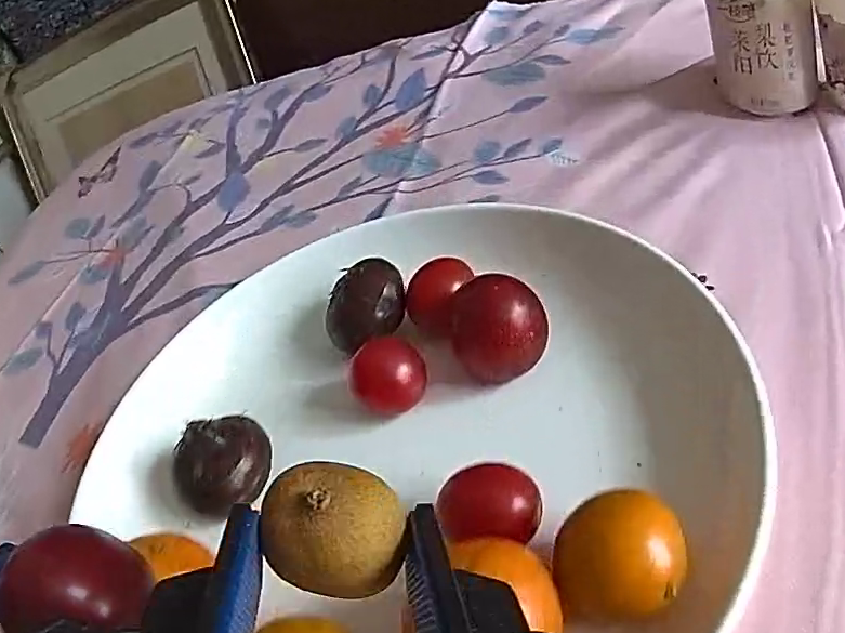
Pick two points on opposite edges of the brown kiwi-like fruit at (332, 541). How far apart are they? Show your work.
Real span ≈ 2.6 cm
Edge pixels: (327, 597), (341, 463)
Span in pixels = √((341 - 327)² + (597 - 463)²) = 135 px
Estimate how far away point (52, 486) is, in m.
0.33
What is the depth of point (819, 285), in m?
0.22
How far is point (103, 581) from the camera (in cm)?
13.9
